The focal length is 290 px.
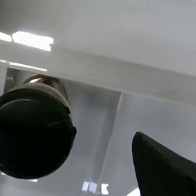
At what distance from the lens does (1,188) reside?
0.230m

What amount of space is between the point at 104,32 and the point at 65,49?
0.033 metres

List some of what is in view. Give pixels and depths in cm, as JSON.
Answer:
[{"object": "small black-capped bottle", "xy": [28, 132], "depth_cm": 11.9}]

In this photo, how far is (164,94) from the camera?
0.234 m

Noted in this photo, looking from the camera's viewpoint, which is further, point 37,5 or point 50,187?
point 50,187

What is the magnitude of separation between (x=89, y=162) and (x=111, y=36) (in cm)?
10.1

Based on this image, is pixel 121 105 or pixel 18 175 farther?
pixel 121 105

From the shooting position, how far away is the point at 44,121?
0.392ft

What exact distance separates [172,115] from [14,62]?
0.132 metres

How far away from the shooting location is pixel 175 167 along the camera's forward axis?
3.87 inches

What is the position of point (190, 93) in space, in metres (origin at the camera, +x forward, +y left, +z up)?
(0.236, -0.072, 0.003)

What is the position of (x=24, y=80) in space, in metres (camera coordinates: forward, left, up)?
(0.220, 0.058, 0.014)

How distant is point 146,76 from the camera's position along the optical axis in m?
0.231

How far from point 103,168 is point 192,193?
0.158 metres

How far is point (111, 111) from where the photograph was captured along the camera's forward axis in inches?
9.05

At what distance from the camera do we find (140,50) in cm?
22.7

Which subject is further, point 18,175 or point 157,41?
point 157,41

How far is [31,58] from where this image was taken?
21.9 centimetres
